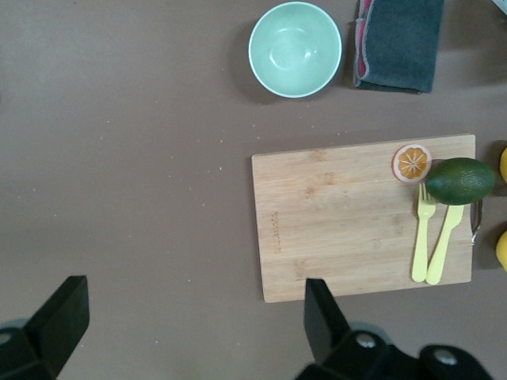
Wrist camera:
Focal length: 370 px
### Does the width of the green bowl at (294,50) exceed 60 millimetres? (yes/no)
yes

### open gripper how much for the orange slice at (411,163)? Report lengths in millimeters. Digits only.
57

